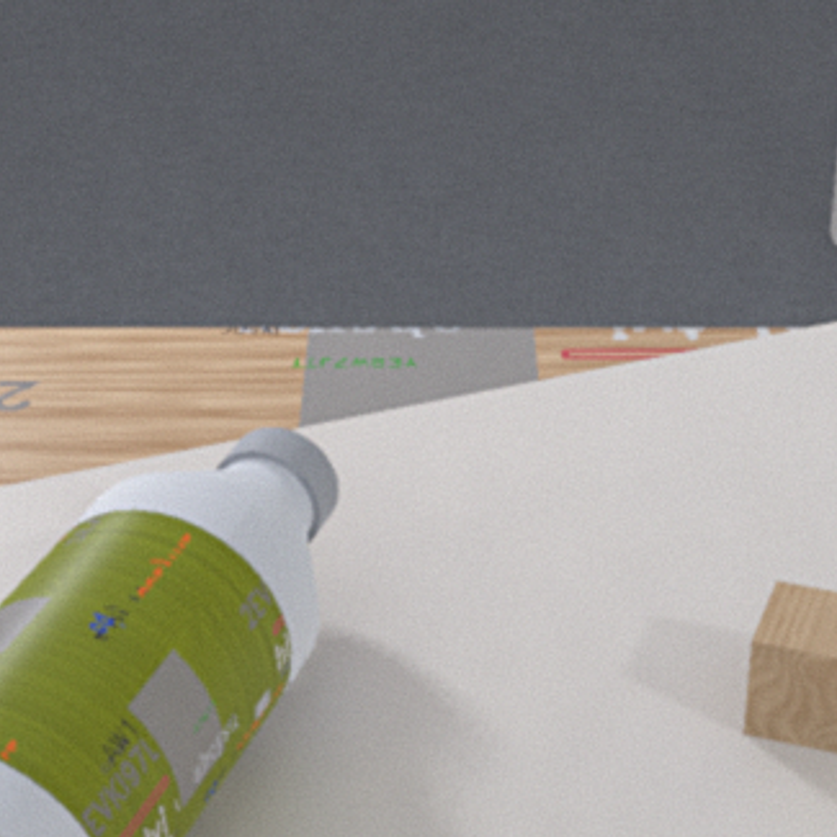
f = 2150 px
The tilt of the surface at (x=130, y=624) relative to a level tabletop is 24°.
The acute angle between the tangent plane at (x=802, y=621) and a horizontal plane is 0°.
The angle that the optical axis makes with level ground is 29°.
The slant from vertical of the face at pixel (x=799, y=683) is 0°.
